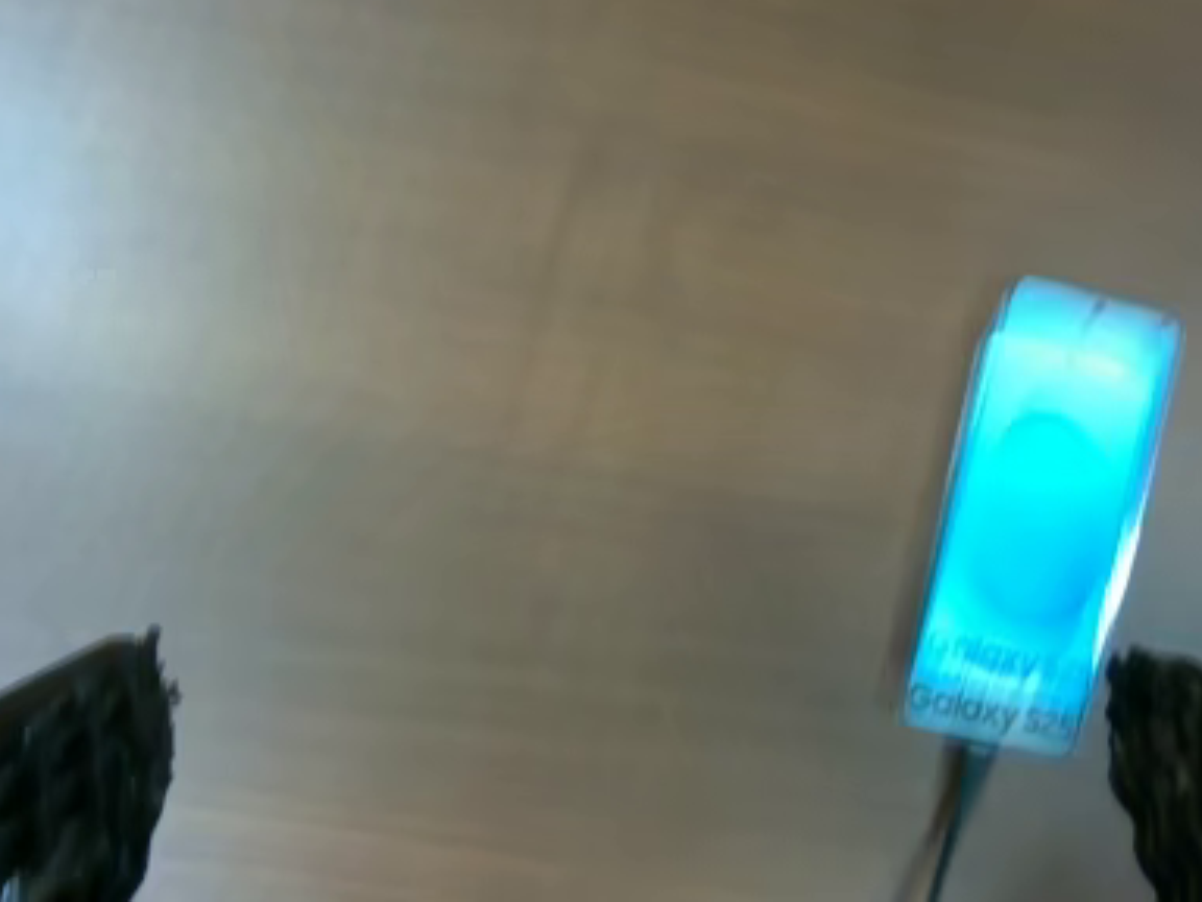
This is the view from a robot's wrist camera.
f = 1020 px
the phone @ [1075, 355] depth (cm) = 35.8
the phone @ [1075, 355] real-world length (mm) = 165
